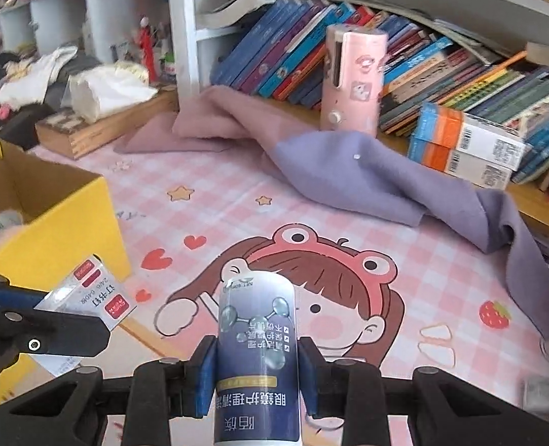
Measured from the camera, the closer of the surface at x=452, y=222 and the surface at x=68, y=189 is the surface at x=68, y=189.
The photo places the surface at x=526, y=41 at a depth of 45.1 cm.
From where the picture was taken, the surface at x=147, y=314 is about 32.9 cm away.
